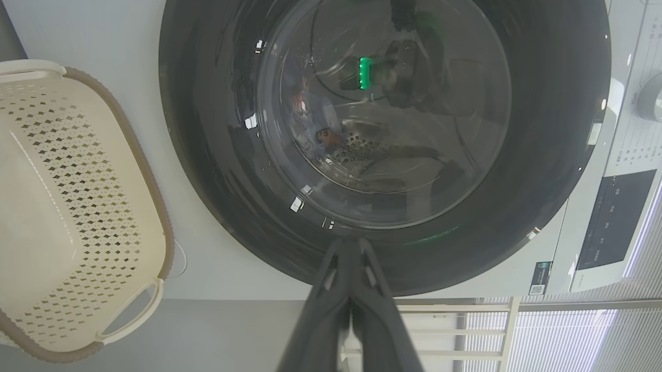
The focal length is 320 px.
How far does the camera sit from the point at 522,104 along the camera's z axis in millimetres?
336

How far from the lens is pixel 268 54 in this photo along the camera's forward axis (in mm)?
382

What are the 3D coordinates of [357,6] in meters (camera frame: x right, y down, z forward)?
(0.031, -0.194, 0.355)

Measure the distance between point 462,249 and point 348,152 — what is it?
198 mm

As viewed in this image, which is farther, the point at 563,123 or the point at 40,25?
the point at 40,25

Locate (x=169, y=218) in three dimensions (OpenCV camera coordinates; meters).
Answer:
(-0.244, 0.052, 0.500)

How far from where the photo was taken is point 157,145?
0.456 m

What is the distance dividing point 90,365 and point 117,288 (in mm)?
159

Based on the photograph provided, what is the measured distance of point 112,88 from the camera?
1.413 ft

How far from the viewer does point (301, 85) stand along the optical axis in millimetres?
398

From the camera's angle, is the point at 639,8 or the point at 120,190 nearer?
the point at 639,8

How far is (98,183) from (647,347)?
1213 mm

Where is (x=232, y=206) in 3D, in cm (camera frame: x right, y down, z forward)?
(-12.4, 2.8, 41.8)

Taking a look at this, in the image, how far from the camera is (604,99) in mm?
297

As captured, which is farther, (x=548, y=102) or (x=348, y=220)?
(x=348, y=220)

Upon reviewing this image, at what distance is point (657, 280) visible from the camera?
59.2cm

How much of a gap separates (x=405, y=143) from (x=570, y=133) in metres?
0.181

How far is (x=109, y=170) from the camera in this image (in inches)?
18.28

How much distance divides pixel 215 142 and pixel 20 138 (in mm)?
277

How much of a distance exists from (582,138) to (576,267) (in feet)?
0.752

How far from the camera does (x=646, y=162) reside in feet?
1.179
